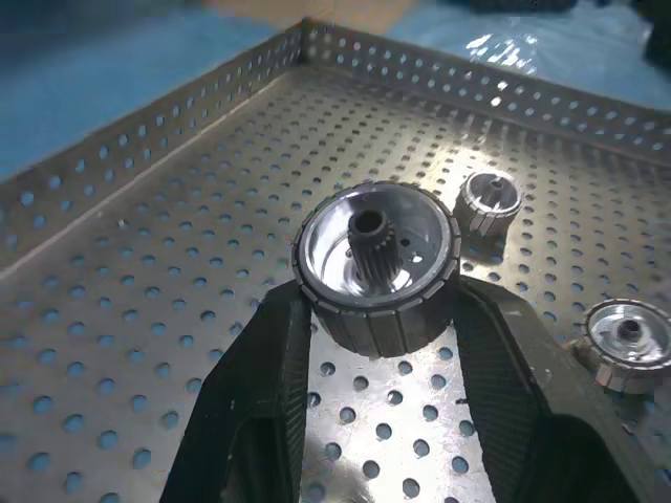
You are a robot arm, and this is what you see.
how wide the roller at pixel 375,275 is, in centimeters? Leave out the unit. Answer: 3.7
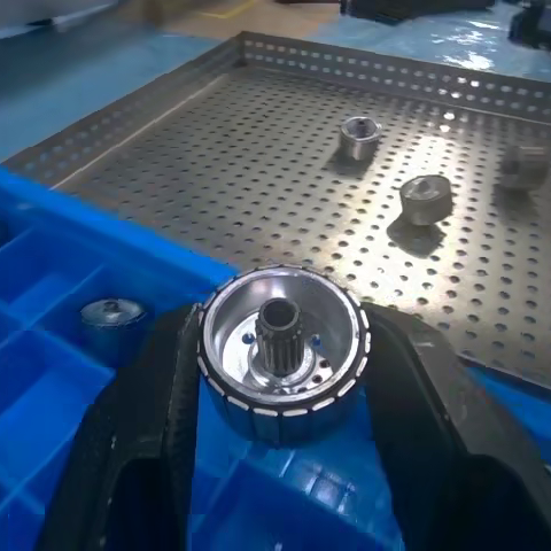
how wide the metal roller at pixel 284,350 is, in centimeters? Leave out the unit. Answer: 3.4
